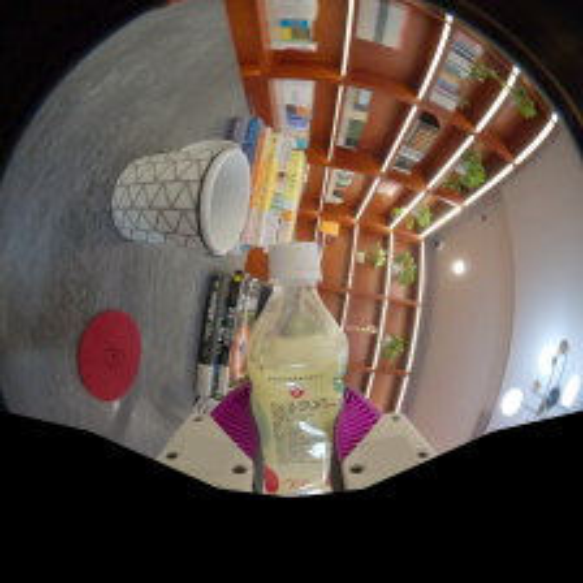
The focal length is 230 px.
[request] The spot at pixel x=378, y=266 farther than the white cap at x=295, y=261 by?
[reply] about 94.9in
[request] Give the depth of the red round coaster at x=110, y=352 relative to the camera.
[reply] about 5.6in
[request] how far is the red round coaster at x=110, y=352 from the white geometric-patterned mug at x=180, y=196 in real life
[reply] about 5.8in
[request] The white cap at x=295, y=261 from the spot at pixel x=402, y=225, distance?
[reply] about 105.3in
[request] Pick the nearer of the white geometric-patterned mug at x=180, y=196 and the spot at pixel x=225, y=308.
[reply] the white geometric-patterned mug at x=180, y=196
